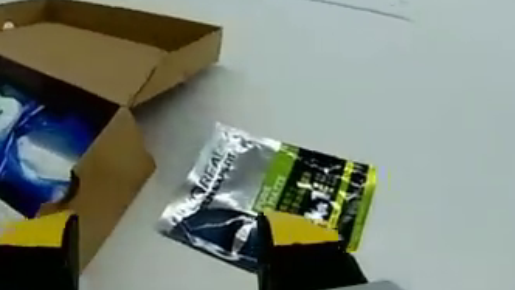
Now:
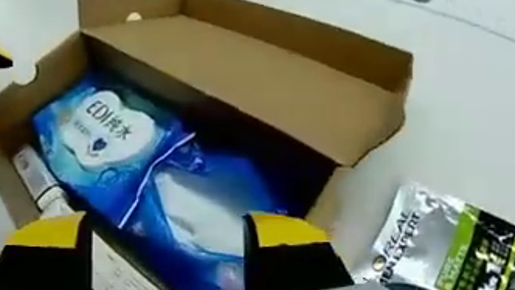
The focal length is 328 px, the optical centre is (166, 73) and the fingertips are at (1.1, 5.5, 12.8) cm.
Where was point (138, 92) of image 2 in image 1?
[9, 83]
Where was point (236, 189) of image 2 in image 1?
[68, 138]
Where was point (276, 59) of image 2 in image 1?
[100, 43]
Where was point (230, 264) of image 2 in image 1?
[58, 187]
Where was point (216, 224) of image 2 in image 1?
[52, 161]
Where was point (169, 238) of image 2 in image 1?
[22, 177]
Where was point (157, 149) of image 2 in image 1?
[18, 120]
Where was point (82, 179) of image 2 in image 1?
out of view
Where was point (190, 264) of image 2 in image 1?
[33, 190]
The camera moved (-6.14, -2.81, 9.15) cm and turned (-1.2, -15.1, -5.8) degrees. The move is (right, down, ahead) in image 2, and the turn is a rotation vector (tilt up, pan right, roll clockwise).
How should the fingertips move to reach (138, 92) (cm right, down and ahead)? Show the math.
Match in image 1: (9, 83)
Lens distortion: too large to triangulate
Depth ≈ 31.1 cm
Right of the camera = (x - centre x) × depth / focal length = (138 - 166) × 31.1 / 328 = -2.7 cm
Down from the camera = (y - centre y) × depth / focal length = (92 - 73) × 31.1 / 328 = 1.8 cm
From the fingertips = (right, down, depth) - fingertips = (-2.7, 1.8, 31.1) - (1.1, 5.5, 12.8) = (-3.8, -3.7, 18.3) cm
Would closing now pinch that exact spot? no
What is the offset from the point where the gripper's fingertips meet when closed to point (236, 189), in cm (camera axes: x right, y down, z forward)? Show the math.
Match in image 1: (68, 138)
Lens distortion: too large to triangulate
Depth ≈ 19.3 cm
Right of the camera ≈ 4.4 cm
Down from the camera ≈ 7.3 cm
From the fingertips = (right, down, depth) - fingertips = (4.4, 7.3, 19.3) - (1.1, 5.5, 12.8) = (3.3, 1.8, 6.5) cm
Would closing now pinch that exact spot? no
